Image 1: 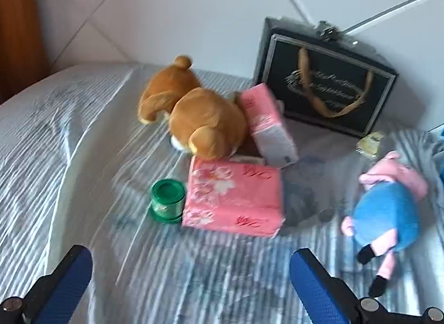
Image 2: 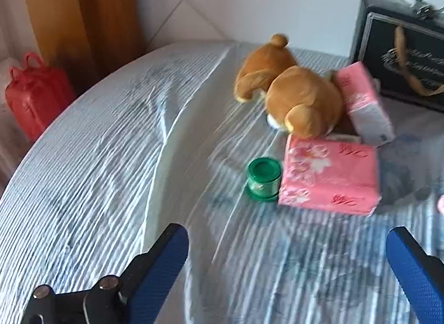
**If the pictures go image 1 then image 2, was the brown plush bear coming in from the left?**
yes

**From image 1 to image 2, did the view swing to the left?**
yes

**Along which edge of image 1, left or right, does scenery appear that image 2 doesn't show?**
right

